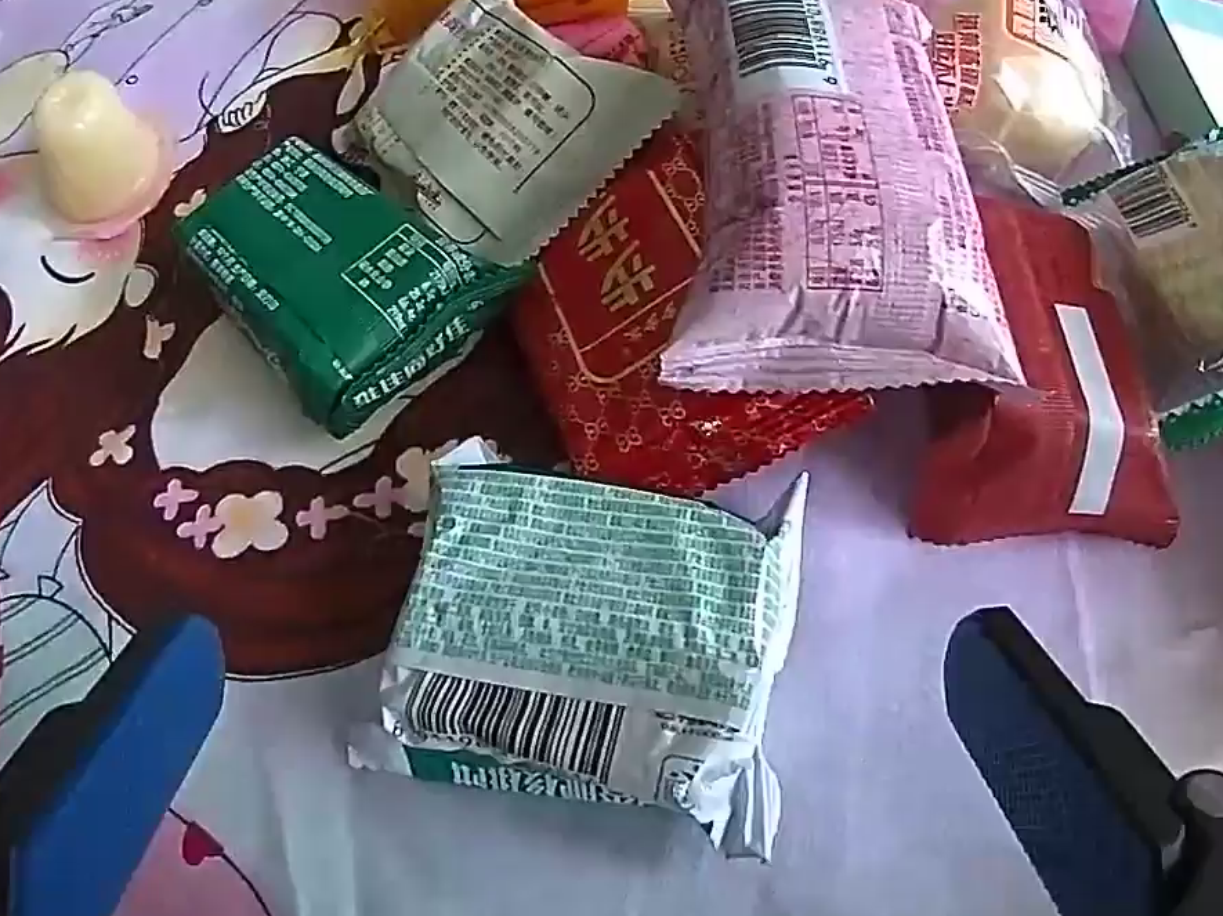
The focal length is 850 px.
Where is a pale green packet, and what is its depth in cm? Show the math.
Pixel: (586, 652)
Opposite edges: (392, 634), (781, 667)
Span in pixels = √((781 - 392)² + (667 - 634)²) = 390 px
Actual span ≈ 6.2 cm
Distance from the camera = focal length · actual span / span in pixels = 850 · 6.2 / 390 = 13.5 cm
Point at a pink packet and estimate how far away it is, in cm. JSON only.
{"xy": [842, 196], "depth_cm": 13.1}
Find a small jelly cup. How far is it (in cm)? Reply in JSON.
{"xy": [89, 148], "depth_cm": 20.0}
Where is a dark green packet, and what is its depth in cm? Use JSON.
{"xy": [344, 286], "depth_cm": 17.1}
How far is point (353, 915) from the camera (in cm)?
12.4
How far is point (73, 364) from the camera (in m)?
0.193
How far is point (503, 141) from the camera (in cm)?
18.4
